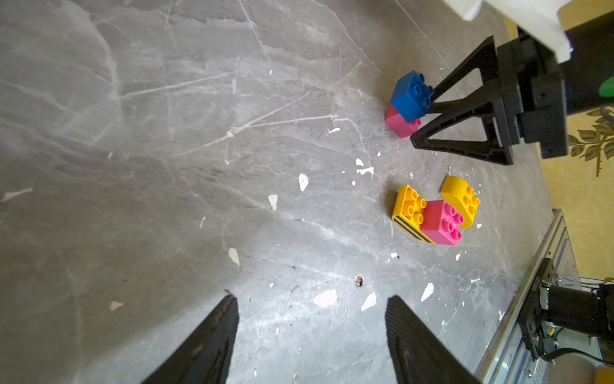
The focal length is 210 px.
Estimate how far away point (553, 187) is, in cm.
55.3
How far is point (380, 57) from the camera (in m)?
0.244
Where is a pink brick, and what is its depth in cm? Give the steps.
Location: (400, 125)
Endpoints: (386, 116), (415, 131)
Apparent size = sqrt((415 - 386)^2 + (131 - 116)^2) = 33 px
Physical size ≈ 3.6 cm
Depth = focal length * physical size / apparent size = 210 * 3.6 / 33 = 22.9 cm
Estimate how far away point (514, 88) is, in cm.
15.1
